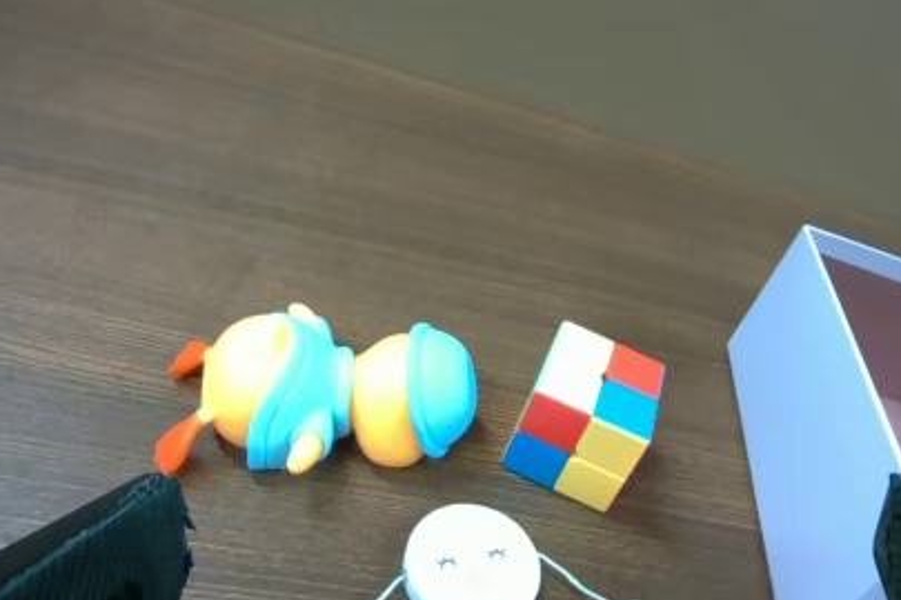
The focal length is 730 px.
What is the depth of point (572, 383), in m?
0.292
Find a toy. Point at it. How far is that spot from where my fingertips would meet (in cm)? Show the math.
Where the fingertips would meet: at (527, 509), depth ≈ 9.5 cm
Toy: at (294, 394), depth ≈ 25.9 cm
Forward = object depth - fingertip depth = 25.9 - 9.5 = 16.4 cm
Right of the fingertips ≈ -8.5 cm
Down from the fingertips ≈ 1.7 cm
Total distance = √(forward² + right² + down²) = √(16.4² + (-8.5)² + 1.7²) = 18.5 cm
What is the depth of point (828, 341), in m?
0.320
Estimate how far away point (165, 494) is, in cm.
9.0
